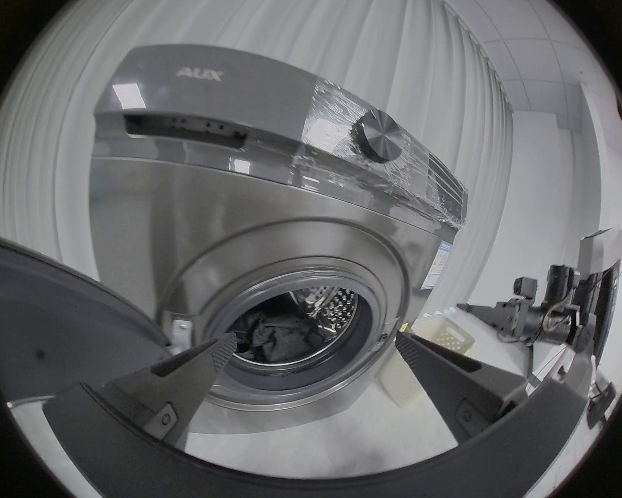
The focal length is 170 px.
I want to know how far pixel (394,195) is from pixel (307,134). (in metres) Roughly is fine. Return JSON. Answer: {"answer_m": 0.13}
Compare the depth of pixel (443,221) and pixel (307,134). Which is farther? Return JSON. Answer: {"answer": "pixel (443,221)"}
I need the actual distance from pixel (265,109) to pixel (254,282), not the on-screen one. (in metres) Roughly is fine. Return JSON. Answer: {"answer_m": 0.17}
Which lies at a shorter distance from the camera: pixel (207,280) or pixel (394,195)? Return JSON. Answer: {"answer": "pixel (207,280)"}
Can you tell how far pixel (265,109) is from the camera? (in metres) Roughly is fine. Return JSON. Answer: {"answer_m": 0.12}
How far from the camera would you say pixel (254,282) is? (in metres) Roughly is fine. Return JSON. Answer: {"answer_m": 0.19}
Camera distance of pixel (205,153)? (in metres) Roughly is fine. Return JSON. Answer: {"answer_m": 0.12}
